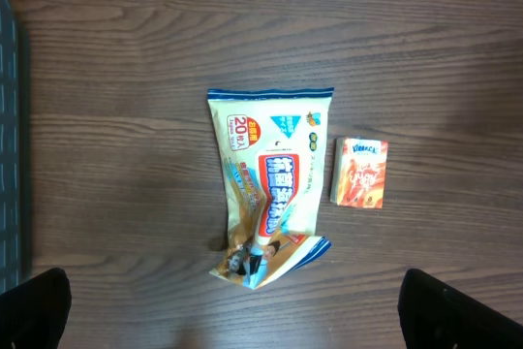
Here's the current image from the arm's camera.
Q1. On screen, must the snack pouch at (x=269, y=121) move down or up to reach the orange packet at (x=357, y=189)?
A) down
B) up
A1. A) down

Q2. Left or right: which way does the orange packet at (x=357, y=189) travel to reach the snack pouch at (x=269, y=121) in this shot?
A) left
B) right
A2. A) left

